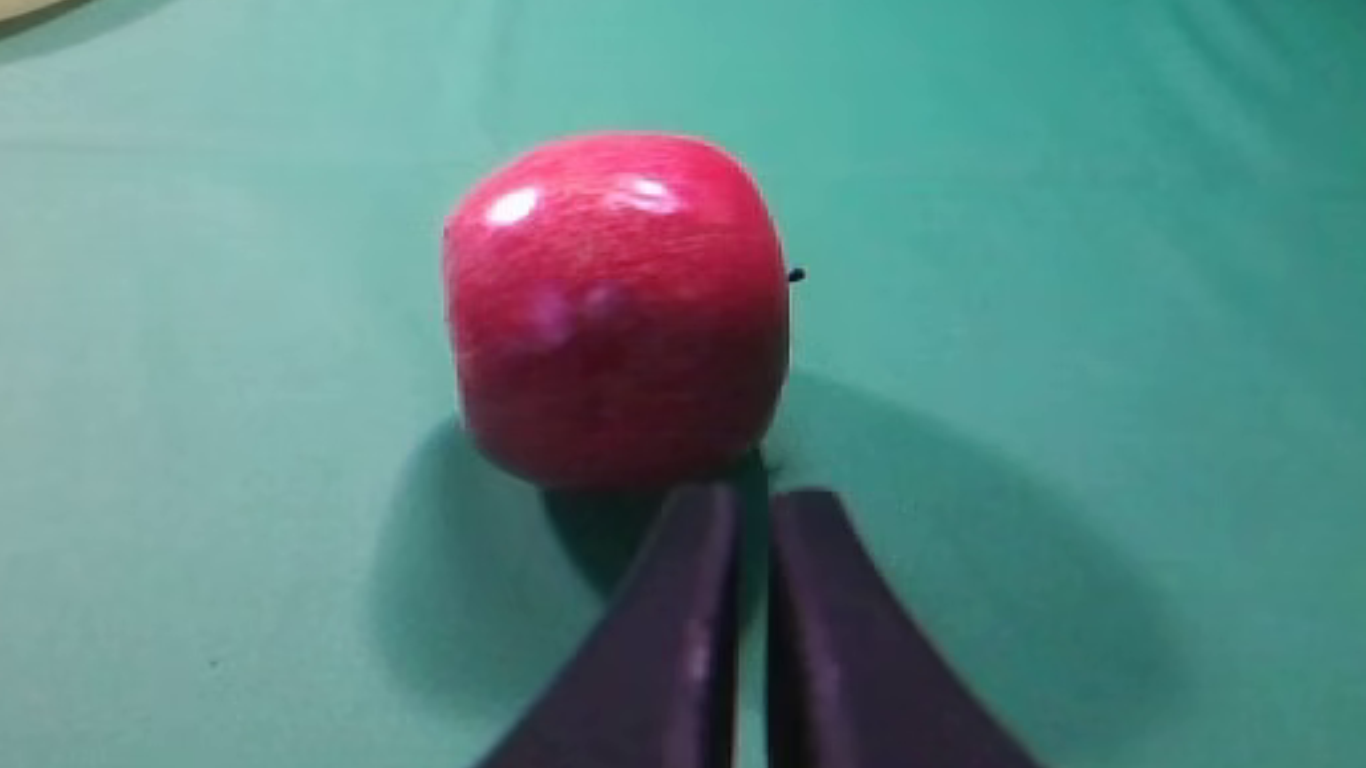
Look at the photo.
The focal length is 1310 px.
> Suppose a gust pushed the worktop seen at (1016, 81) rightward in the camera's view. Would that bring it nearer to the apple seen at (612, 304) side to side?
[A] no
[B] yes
A
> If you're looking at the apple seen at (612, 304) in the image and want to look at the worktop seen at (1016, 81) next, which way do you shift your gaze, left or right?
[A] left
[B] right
B
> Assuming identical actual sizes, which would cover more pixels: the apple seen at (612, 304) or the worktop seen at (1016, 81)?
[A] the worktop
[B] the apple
B
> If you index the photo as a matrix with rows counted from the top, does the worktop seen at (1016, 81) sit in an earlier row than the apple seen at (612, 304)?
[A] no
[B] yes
B
